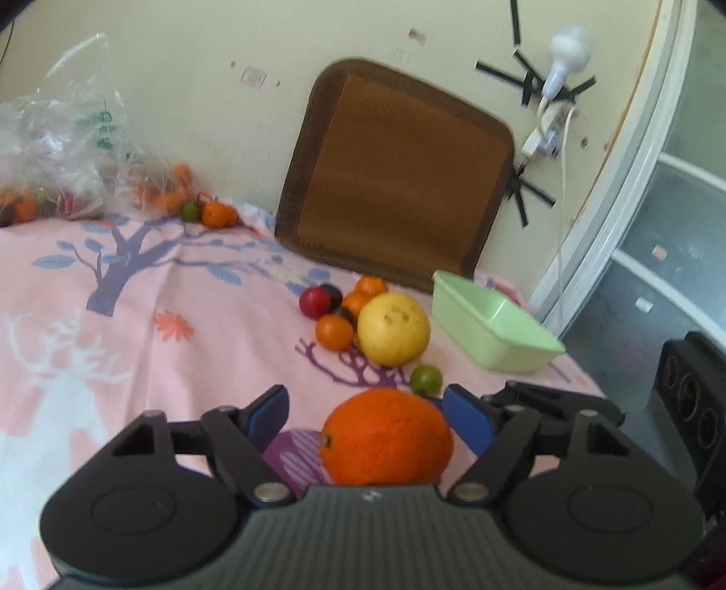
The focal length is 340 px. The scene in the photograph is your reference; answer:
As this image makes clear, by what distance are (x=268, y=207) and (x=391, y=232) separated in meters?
0.209

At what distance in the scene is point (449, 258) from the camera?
2.050ft

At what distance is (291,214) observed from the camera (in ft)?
1.657

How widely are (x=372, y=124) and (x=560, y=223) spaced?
51.5 centimetres

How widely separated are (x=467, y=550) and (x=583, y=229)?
0.847m

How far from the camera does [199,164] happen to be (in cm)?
42.7

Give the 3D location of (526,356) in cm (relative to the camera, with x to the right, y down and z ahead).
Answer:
(18.7, 5.4, 37.6)

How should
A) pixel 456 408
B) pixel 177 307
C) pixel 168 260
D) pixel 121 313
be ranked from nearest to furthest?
1. pixel 456 408
2. pixel 121 313
3. pixel 177 307
4. pixel 168 260

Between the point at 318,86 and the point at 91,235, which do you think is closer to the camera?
the point at 91,235

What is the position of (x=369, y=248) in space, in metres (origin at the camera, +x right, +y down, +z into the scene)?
(-0.004, -0.105, 0.556)

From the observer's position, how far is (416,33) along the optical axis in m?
0.398

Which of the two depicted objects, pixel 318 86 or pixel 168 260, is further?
pixel 318 86

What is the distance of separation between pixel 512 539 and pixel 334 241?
20.36 inches

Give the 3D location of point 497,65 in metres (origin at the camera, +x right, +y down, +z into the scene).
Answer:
(0.225, -0.441, 0.456)

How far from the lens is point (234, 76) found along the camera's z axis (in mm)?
370

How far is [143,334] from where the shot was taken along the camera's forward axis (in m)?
0.191

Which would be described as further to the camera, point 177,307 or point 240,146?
point 240,146

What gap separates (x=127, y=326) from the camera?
7.41 inches

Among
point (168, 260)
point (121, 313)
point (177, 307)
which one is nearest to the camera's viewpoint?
point (121, 313)

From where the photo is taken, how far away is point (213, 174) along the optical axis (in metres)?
0.444

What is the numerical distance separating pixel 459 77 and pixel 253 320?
510 millimetres

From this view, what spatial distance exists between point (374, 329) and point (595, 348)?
2.032ft

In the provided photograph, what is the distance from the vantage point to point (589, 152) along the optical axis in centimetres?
61.0
